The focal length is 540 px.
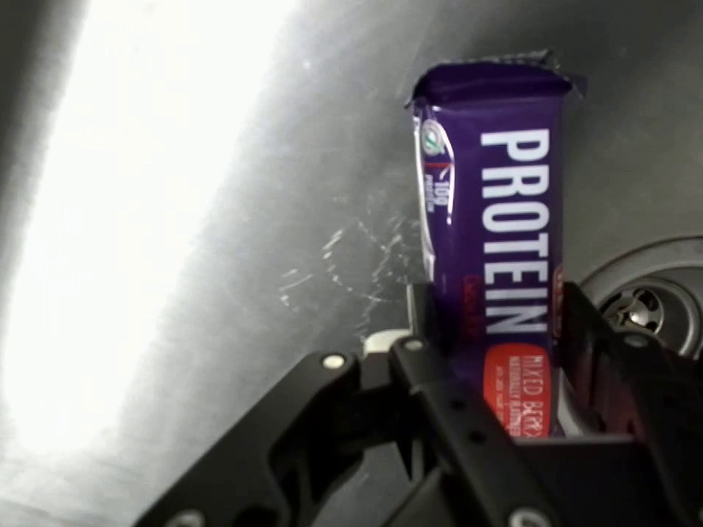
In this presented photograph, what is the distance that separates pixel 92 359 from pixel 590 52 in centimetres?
20.7

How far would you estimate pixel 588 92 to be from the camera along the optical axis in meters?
0.172

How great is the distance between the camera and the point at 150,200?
0.190m

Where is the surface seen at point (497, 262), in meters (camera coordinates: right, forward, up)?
(0.039, 0.140, 0.000)

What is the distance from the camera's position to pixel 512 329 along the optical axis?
146mm

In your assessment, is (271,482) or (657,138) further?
(657,138)

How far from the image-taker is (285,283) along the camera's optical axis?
19.9 cm

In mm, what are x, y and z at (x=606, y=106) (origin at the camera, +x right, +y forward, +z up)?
(85, 173, 52)

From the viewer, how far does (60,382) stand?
0.215m

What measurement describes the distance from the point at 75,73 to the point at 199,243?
6.5 cm

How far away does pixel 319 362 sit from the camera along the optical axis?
0.122 meters

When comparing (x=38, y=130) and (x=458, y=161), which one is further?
(x=38, y=130)

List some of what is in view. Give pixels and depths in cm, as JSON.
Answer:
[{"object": "purple bar", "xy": [497, 242], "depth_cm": 13.8}]

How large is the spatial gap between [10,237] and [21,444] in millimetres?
86

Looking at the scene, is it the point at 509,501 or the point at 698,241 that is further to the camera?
the point at 698,241

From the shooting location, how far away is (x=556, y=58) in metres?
0.169

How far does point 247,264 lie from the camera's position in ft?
0.647

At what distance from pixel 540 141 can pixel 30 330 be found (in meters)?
0.189
